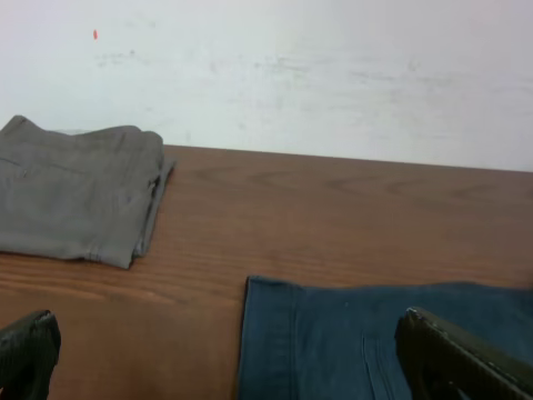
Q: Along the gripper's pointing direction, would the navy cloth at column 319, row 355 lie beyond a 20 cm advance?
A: No
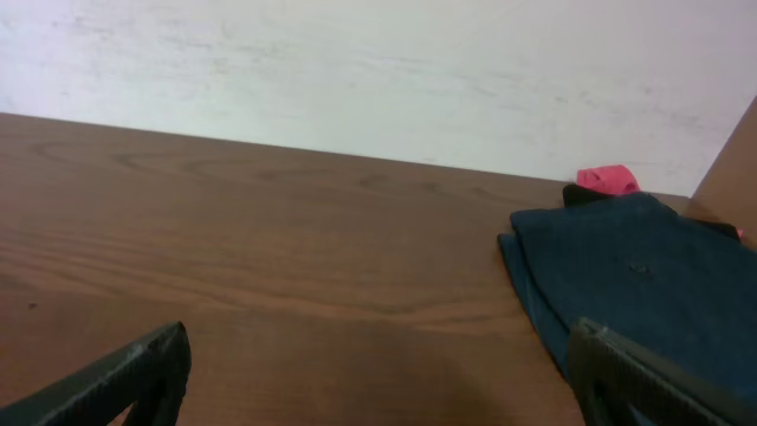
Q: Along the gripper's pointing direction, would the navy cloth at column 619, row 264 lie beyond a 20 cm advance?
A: Yes
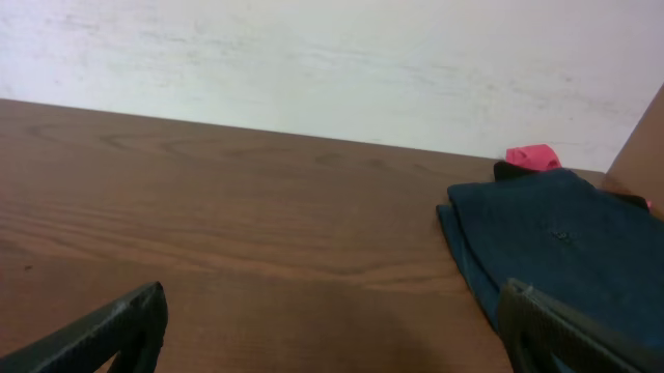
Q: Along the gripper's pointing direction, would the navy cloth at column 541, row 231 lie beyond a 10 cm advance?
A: Yes
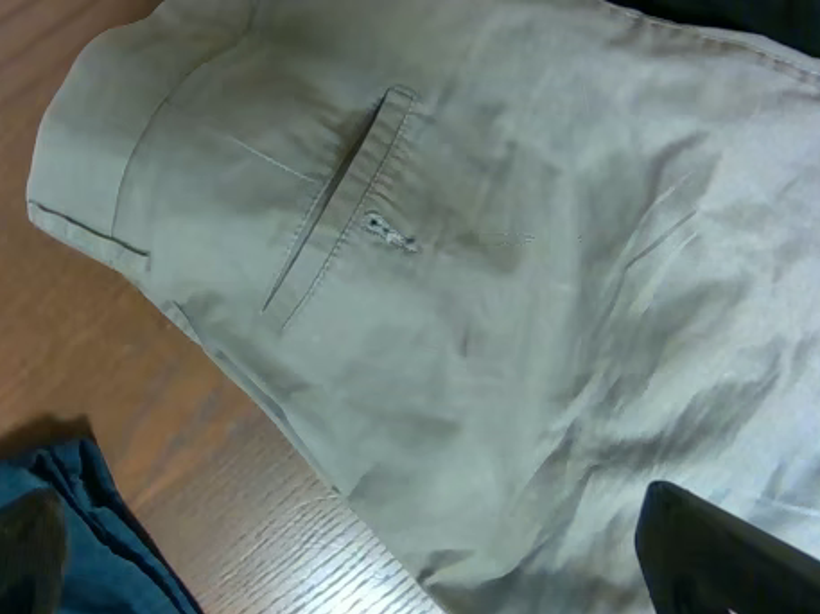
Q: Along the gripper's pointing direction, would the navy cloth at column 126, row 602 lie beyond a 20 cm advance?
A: No
